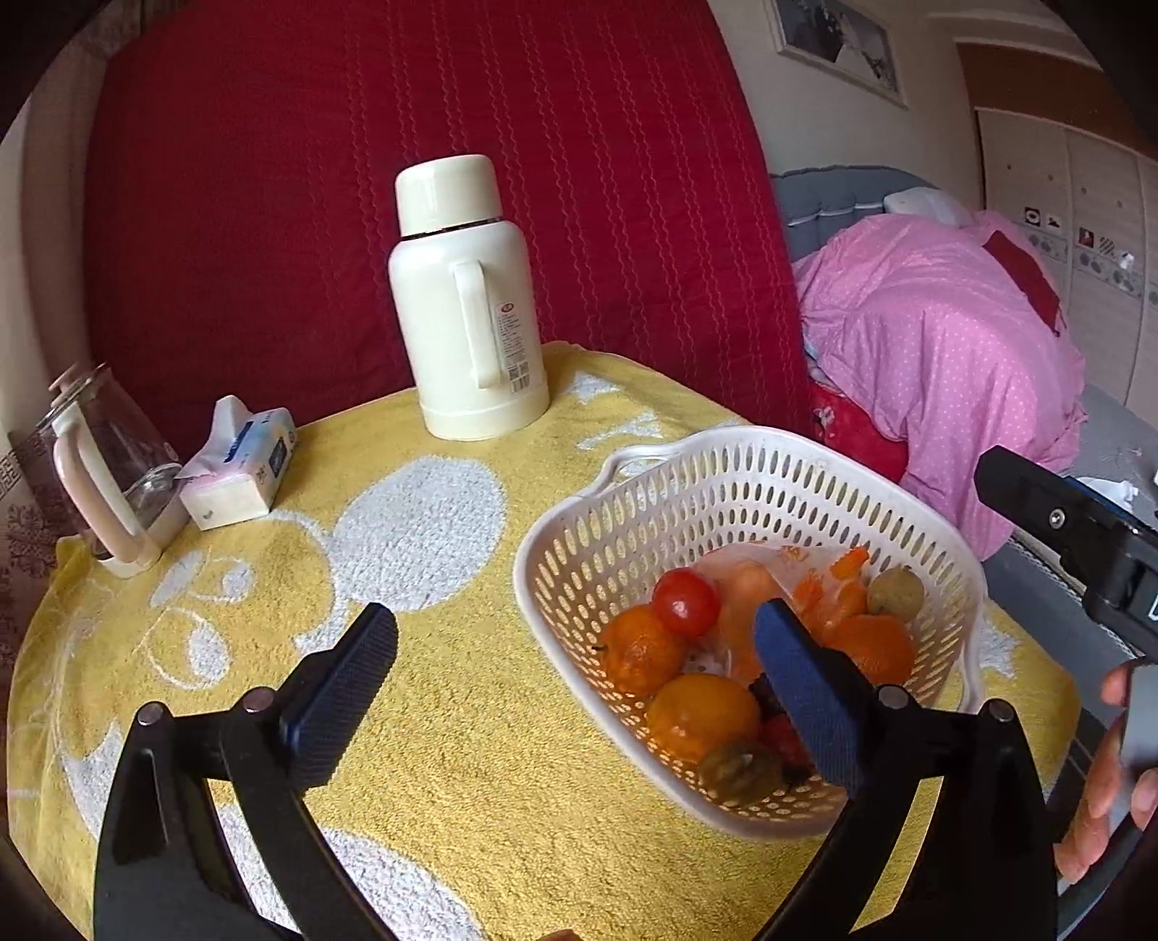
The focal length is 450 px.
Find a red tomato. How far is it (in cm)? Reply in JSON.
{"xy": [686, 602], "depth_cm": 15.6}
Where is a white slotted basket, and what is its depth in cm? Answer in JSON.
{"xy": [637, 507], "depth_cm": 20.8}
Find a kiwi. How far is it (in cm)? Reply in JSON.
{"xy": [740, 768], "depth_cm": 11.1}
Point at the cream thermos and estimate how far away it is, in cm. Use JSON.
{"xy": [462, 304], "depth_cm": 29.2}
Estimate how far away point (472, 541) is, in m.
0.277
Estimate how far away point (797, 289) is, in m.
1.158
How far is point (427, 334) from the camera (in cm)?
33.6
